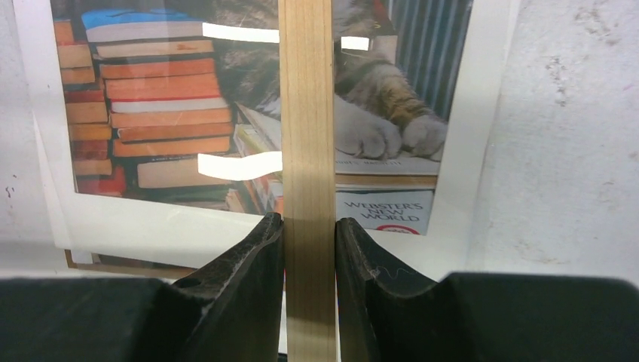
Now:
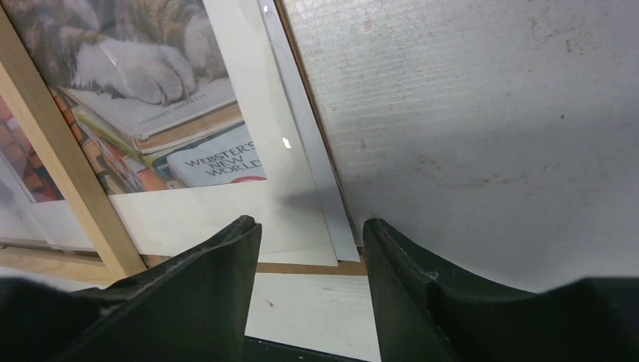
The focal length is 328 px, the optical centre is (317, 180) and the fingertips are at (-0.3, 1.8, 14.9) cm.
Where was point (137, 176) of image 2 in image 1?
[275, 200]
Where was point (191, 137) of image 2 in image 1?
[366, 186]
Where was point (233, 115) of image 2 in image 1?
[415, 183]
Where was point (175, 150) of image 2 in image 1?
[342, 191]
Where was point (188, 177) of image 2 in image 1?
[339, 214]
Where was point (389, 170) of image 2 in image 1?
[498, 243]
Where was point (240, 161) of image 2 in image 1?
[399, 214]
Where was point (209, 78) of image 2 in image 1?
[412, 154]
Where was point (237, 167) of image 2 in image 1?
[394, 217]
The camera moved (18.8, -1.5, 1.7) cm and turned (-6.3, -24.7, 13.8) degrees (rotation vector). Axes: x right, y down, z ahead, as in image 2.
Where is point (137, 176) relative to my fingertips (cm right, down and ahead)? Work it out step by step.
Match in image 1: (275, 200)
Lens distortion: small
With the camera's turn undone = (275, 200) rotated by (6.3, 24.7, -13.8) degrees = (420, 156)
Parallax in x = 420 - 137 = 283 px
Pixels from centre = 420 - 317 = 103 px
Depth = (focal length × move right - pixels from centre × move ahead) / parallax = (328 × 18.8 - 103 × 1.7) / 283 = (6166.4 - 175.1) / 283 = 5991.3 / 283 = 21.2 cm
Right of the camera = (x - centre x) × depth / focal length = (137 - 317) × 21.2 / 328 = -11.6 cm
Down from the camera = (y - centre y) × depth / focal length = (176 - 180) × 21.2 / 328 = -0.3 cm
Offset = (right, down, depth) - fingertips = (-11.6, -0.3, 21.2) - (-0.3, 1.8, 14.9) = (-11.3, -2.1, 6.3) cm
Between the fingers? no
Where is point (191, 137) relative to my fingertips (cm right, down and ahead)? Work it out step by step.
Match in image 1: (366, 186)
Lens distortion: small
With the camera's turn undone = (366, 186) rotated by (6.3, 24.7, -13.8) degrees = (526, 114)
Parallax in x = 526 - 191 = 335 px
Pixels from centre = 526 - 317 = 209 px
Depth = (focal length × move right - pixels from centre × move ahead) / parallax = (328 × 18.8 - 209 × 1.7) / 335 = (6166.4 - 355.3) / 335 = 5811.1 / 335 = 17.3 cm
Right of the camera = (x - centre x) × depth / focal length = (191 - 317) × 17.3 / 328 = -6.6 cm
Down from the camera = (y - centre y) × depth / focal length = (137 - 180) × 17.3 / 328 = -2.3 cm
Offset = (right, down, depth) - fingertips = (-6.6, -2.3, 17.3) - (-0.3, 1.8, 14.9) = (-6.3, -4.1, 2.4) cm
Between the fingers? no
